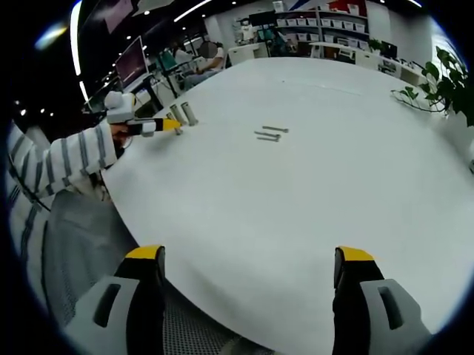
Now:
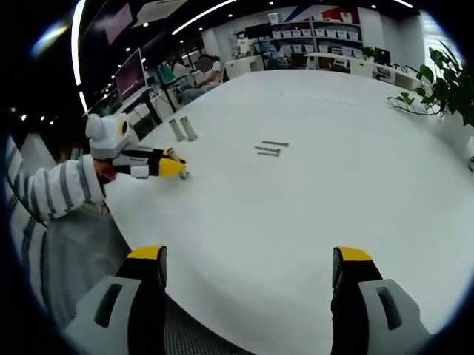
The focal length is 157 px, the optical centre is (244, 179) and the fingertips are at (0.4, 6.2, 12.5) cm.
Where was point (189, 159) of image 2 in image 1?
[189, 143]
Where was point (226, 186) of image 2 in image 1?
[225, 170]
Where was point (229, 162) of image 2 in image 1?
[229, 146]
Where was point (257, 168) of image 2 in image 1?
[257, 154]
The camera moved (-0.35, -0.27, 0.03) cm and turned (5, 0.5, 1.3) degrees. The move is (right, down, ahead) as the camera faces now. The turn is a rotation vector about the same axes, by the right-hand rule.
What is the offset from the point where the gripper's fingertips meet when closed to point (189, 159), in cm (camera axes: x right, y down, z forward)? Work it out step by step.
Same point in image 1: (189, 143)
Lens distortion: small
With the camera's turn undone = (189, 143) rotated by (-5, -0.5, -1.3) degrees = (188, 158)
Disparity in x = 188 − 189 = -1 px, too small to triangulate
Depth ≈ 32.7 cm
Right of the camera ≈ -12.2 cm
Down from the camera ≈ -4.5 cm
Offset = (right, down, depth) − fingertips = (-12.2, -4.5, 32.7) − (0.4, 6.2, 12.5) = (-12.6, -10.7, 20.2) cm
Would closing now pinch that exact spot? no
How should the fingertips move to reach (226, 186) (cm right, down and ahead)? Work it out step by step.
Same point in image 1: (225, 170)
Lens distortion: small
With the camera's turn undone = (225, 170) rotated by (-5, -0.5, -1.3) degrees = (224, 184)
Disparity in x = 224 − 226 = -2 px, too small to triangulate
Depth ≈ 24.5 cm
Right of the camera ≈ -2.9 cm
Down from the camera ≈ 0.9 cm
Offset = (right, down, depth) − fingertips = (-2.9, 0.9, 24.5) − (0.4, 6.2, 12.5) = (-3.3, -5.3, 12.0) cm
Would closing now pinch that exact spot? no
